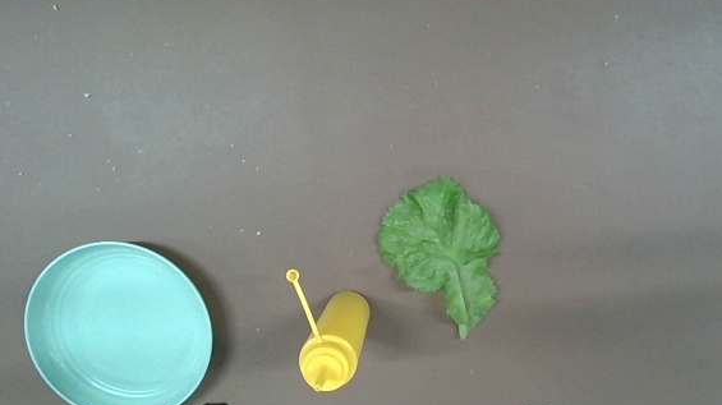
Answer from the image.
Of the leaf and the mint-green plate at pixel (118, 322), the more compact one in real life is the leaf.
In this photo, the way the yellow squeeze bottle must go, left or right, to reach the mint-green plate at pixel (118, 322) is left.
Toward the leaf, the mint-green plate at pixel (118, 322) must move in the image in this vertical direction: up.
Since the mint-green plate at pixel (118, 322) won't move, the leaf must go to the left in the image to meet it.
